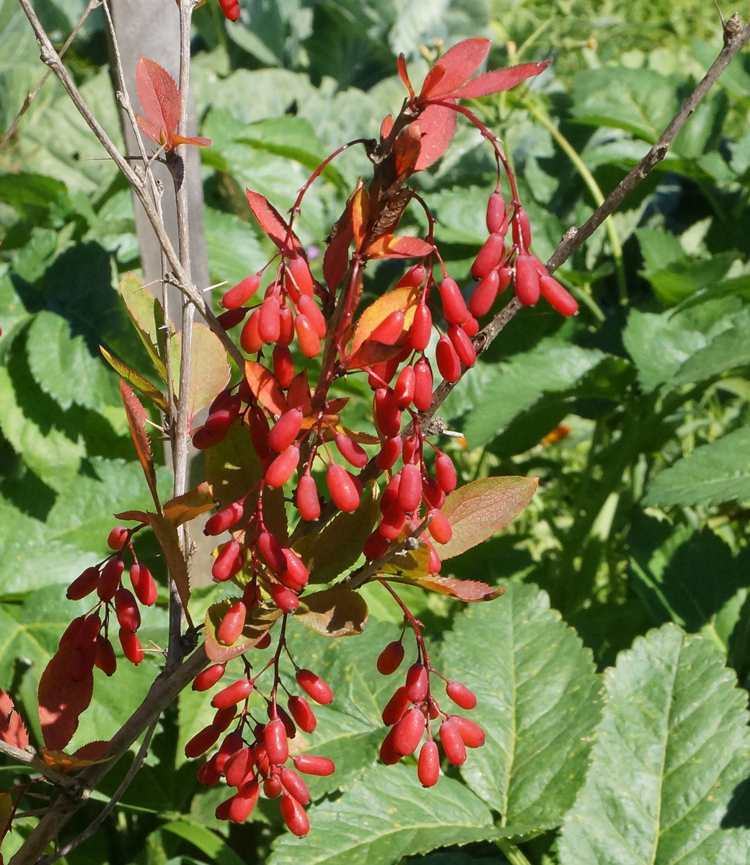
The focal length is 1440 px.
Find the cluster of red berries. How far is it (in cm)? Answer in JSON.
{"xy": [259, 745], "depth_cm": 35.4}
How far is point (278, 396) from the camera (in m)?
0.32
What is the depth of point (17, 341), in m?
0.67
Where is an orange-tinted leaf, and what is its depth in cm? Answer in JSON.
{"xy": [140, 436], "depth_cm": 33.5}
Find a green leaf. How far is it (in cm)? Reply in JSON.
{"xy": [525, 705], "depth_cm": 52.9}
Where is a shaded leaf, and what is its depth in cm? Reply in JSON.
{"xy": [484, 510], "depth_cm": 35.2}
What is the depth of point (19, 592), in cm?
56.5
